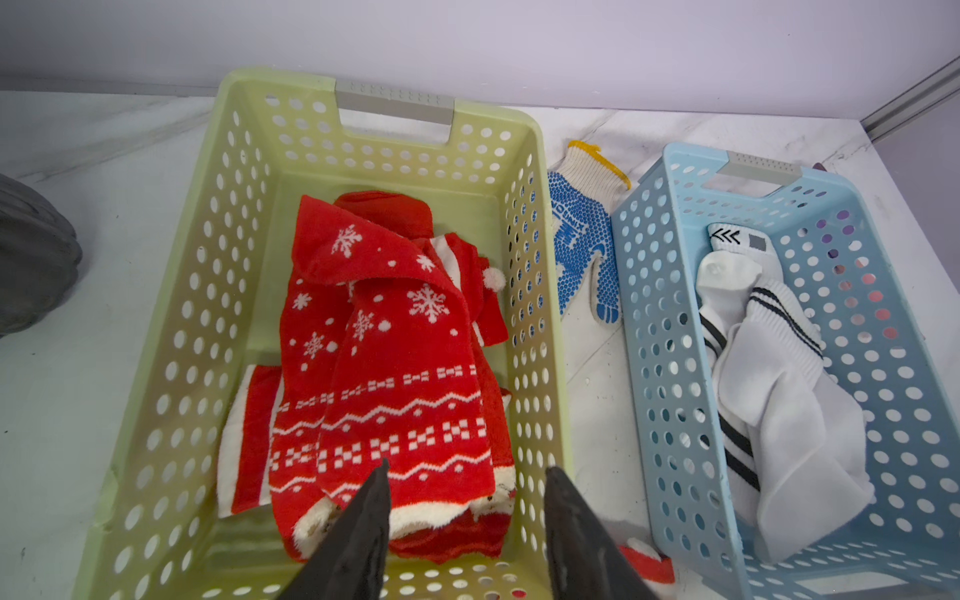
Getting the TCP in line with the green basket at pixel (524,218) takes 1.5 inches to the right and 0.9 inches up.
In the pointing direction, the distance still to close between the jaws and the green basket at pixel (524,218) is 7.4 inches.
